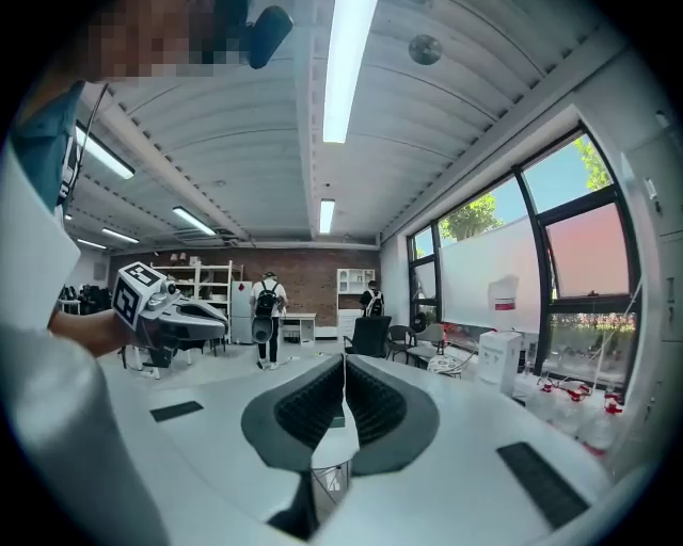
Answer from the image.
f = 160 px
Which one is farther, camera-wise: the spot at pixel (271, 167) or the spot at pixel (425, 251)? -> the spot at pixel (425, 251)
Find out if the spot at pixel (285, 209) is farther than 2 metres from the camera
Answer yes or no. -> yes
Estimate depth: the spot at pixel (378, 198). Report lengths in meters. -> 3.12 metres or so.
